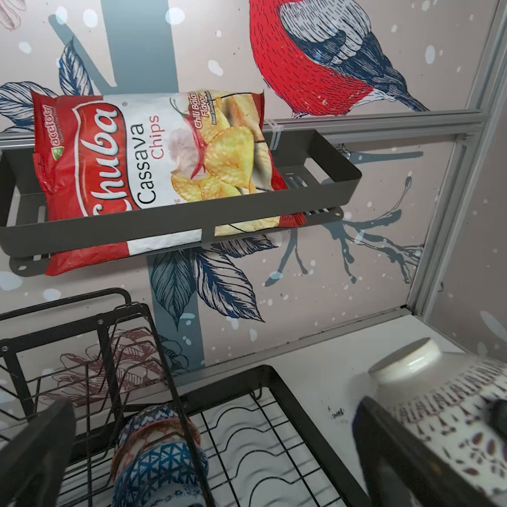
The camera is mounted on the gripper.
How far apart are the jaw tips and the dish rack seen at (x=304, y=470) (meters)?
Approx. 0.399m.
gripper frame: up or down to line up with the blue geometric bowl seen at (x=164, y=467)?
Down.
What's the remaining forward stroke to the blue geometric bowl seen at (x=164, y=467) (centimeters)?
Approx. 12.0cm.
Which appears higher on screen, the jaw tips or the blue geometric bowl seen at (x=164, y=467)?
The jaw tips.
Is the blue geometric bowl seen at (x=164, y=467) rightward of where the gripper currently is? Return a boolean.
False
